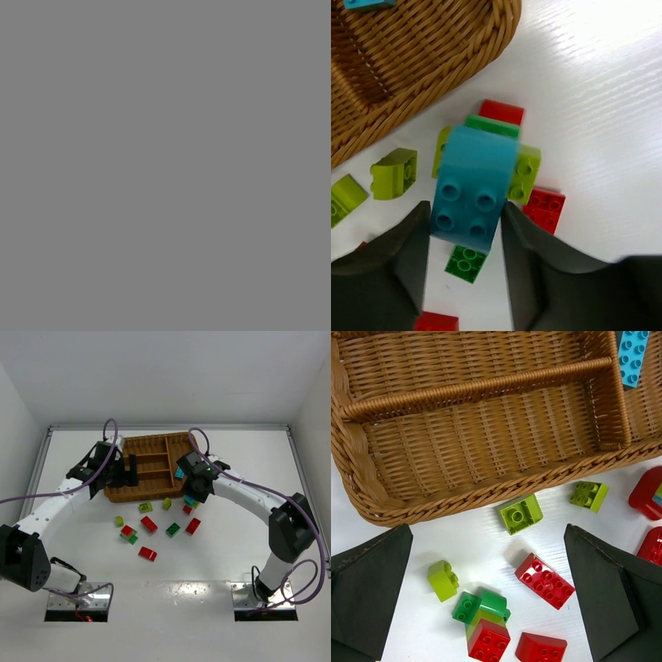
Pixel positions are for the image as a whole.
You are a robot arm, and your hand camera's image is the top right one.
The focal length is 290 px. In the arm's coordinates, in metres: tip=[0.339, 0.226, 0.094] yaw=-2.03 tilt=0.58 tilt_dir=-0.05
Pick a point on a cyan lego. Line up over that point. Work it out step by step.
Cyan lego: at (469, 182)
Spot straight below the gripper: (465, 207)
Gap right in the picture: about 0.005 m
Gap up in the picture: about 0.021 m
Picture right, in the arm's axes = (cos(yaw), sin(yaw)) = (cos(-2.03), sin(-2.03)) = (-0.443, -0.896)
Picture up, in the arm's axes = (-sin(yaw), cos(yaw)) = (0.896, -0.443)
Move = gap right * picture right + gap up * picture up = 0.005 * (-0.443, -0.896) + 0.021 * (0.896, -0.443) = (0.017, -0.014) m
Target = tip + move = (0.339, 0.226) + (0.017, -0.014) = (0.356, 0.212) m
Length of the move = sqrt(0.017^2 + (-0.014)^2) = 0.022 m
Lined up already (within 0.02 m)? 0.022 >= 0.02, so no
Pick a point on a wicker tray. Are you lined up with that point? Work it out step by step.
Wicker tray: at (415, 53)
Spot straight below the gripper: (465, 207)
Gap right in the picture: about -0.066 m
Gap up in the picture: about 0.080 m
Picture right, in the arm's axes = (cos(yaw), sin(yaw)) = (cos(-2.03), sin(-2.03)) = (-0.443, -0.896)
Picture up, in the arm's axes = (-sin(yaw), cos(yaw)) = (0.896, -0.443)
Move = gap right * picture right + gap up * picture up = -0.066 * (-0.443, -0.896) + 0.080 * (0.896, -0.443) = (0.101, 0.024) m
Target = tip + move = (0.339, 0.226) + (0.101, 0.024) = (0.440, 0.250) m
Length of the move = sqrt(0.101^2 + 0.024^2) = 0.104 m
Lined up (within 0.02 m)? 0.104 >= 0.02, so no
